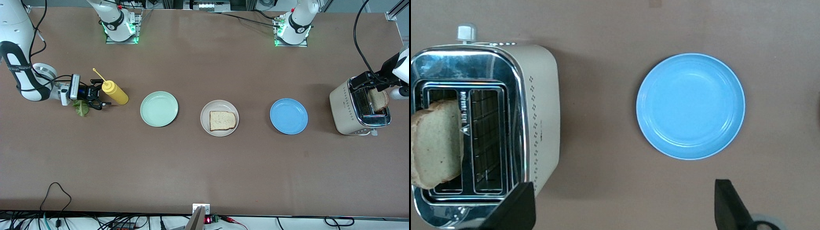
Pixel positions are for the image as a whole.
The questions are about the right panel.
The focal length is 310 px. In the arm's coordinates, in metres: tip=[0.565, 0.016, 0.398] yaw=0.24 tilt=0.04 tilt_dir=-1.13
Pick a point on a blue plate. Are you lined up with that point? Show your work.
Blue plate: at (689, 106)
Spot straight below the gripper: (638, 79)
Offset right in the image ≈ 0.094 m
Offset up in the image ≈ -0.052 m
Image right, in the arm's axes = (cos(yaw), sin(yaw)) = (cos(0.24), sin(0.24)) = (0.971, 0.238)
Image up, in the arm's axes = (-sin(yaw), cos(yaw)) = (-0.238, 0.971)
Move = offset right × image right + offset up × image up = 0.094 × (0.971, 0.238) + (-0.052) × (-0.238, 0.971) = (0.104, -0.028) m
New position = tip + move = (0.565, 0.016) + (0.104, -0.028) = (0.669, -0.012) m
Distance to move = √(0.104² + (-0.028)²) = 0.108 m
Lined up (within 0.02 m)? 0.108 ≥ 0.02, so no
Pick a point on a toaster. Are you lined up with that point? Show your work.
Toaster: at (537, 116)
Spot straight below the gripper: (638, 79)
Offset right in the image ≈ -0.144 m
Offset up in the image ≈ -0.032 m
Image right, in the arm's axes = (cos(yaw), sin(yaw)) = (cos(0.24), sin(0.24)) = (0.971, 0.238)
Image up, in the arm's axes = (-sin(yaw), cos(yaw)) = (-0.238, 0.971)
Move = offset right × image right + offset up × image up = -0.144 × (0.971, 0.238) + (-0.032) × (-0.238, 0.971) = (-0.132, -0.065) m
New position = tip + move = (0.565, 0.016) + (-0.132, -0.065) = (0.433, -0.049) m
Distance to move = √((-0.132)² + (-0.065)²) = 0.147 m
Lined up (within 0.02 m)? 0.147 ≥ 0.02, so no
